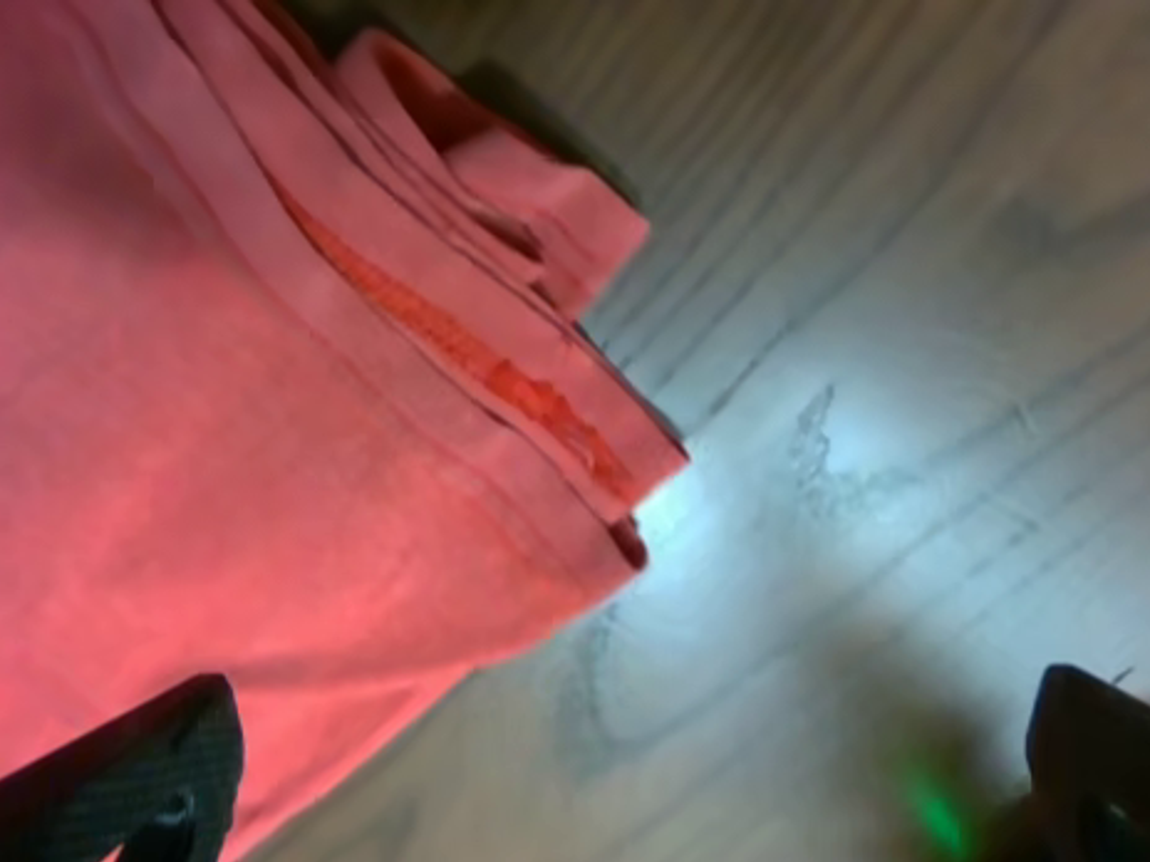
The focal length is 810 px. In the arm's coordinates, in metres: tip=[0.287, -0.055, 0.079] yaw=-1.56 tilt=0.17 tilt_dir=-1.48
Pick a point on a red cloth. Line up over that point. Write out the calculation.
Red cloth: at (251, 444)
Where the gripper would land: (560, 440)
Offset right in the image: about -0.065 m
Offset up in the image: about 0.002 m
Image right, in the arm's axes = (cos(yaw), sin(yaw)) = (cos(-1.56), sin(-1.56)) = (0.011, -1.000)
Image up, in the arm's axes = (-sin(yaw), cos(yaw)) = (1.000, 0.011)
Move = offset right * image right + offset up * image up = -0.065 * (0.011, -1.000) + 0.002 * (1.000, 0.011) = (0.001, 0.065) m
Target = tip + move = (0.287, -0.055) + (0.001, 0.065) = (0.288, 0.010) m
Distance to move = sqrt(0.001^2 + 0.065^2) = 0.065 m
Lined up before the move (within 0.02 m)? 0.065 >= 0.02, so no
